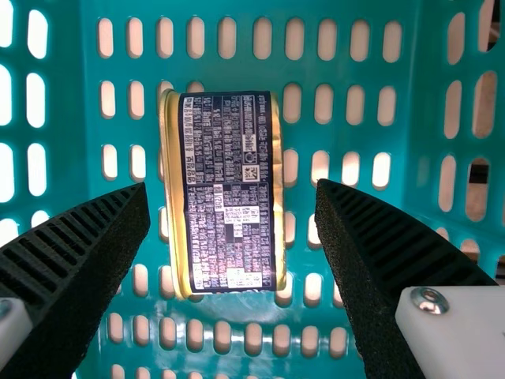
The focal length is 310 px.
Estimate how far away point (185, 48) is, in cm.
17.6
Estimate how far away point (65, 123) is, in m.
0.170
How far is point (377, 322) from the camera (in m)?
0.077
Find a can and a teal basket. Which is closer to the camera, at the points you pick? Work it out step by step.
Can: pixel (222, 146), depth ≈ 13.0 cm
Teal basket: pixel (77, 142), depth ≈ 17.9 cm
Comparison: 13.0 < 17.9
Closer: can
